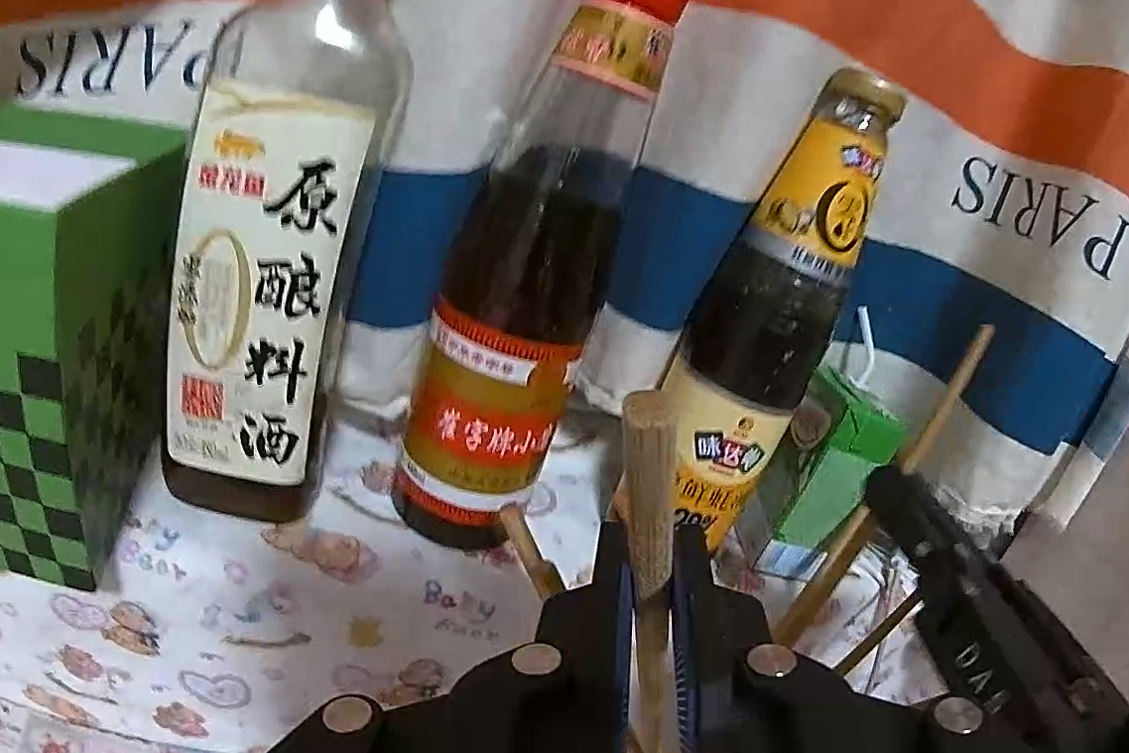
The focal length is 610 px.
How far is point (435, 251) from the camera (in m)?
0.21
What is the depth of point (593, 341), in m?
0.28
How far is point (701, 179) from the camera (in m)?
0.24
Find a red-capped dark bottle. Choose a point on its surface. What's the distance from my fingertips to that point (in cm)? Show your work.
Where the fingertips would meet: pixel (641, 542), depth ~ 13.1 cm
Red-capped dark bottle: pixel (538, 278), depth ~ 20.9 cm
Forward = object depth - fingertip depth = 20.9 - 13.1 = 7.8 cm
Right of the fingertips ~ -3.6 cm
Down from the fingertips ~ -7.2 cm
Total distance = sqrt(forward**2 + right**2 + down**2) = sqrt(7.8**2 + (-3.6)**2 + (-7.2)**2) = 11.2 cm
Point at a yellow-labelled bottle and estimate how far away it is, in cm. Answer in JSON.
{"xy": [776, 327], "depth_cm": 24.3}
